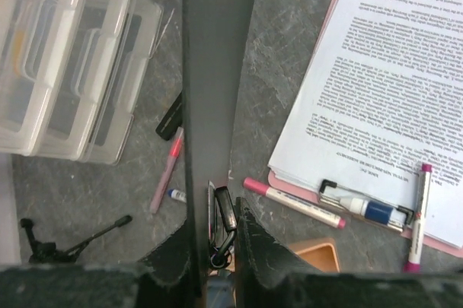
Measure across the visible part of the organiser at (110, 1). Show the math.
Physical span ≈ 5.1 cm
Opposite edges: (68, 62), (108, 75)
Span in pixels = √((108 - 68)² + (75 - 62)²) = 42 px
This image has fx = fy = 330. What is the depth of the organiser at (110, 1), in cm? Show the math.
Depth = focal length · physical span / span in pixels = 330 · 5.1 / 42 = 40.1 cm
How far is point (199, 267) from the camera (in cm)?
8.8
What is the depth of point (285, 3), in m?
0.40
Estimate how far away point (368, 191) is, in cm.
35.3
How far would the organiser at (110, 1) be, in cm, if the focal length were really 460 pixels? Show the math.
Depth = focal length · physical span / span in pixels = 460 · 5.1 / 42 = 55.9 cm
